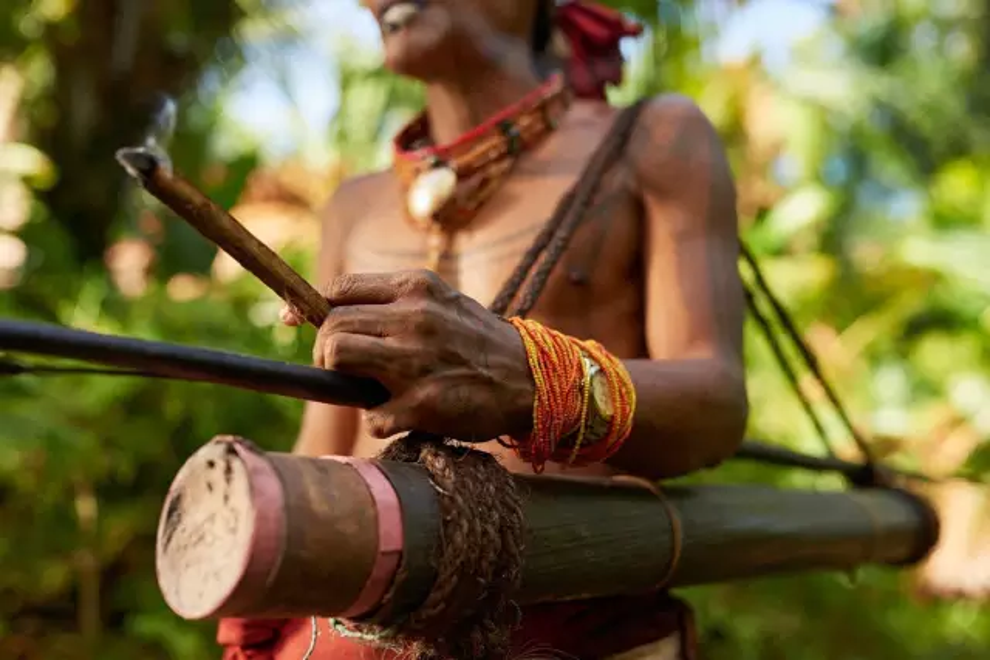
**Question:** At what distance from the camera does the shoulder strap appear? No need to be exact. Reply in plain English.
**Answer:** Along the camera's viewing axis, the shoulder strap is 48 inches out.

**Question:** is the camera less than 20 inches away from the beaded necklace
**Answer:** no

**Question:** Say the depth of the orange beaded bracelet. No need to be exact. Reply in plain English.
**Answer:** The range from the camera to the orange beaded bracelet is 40 inches.

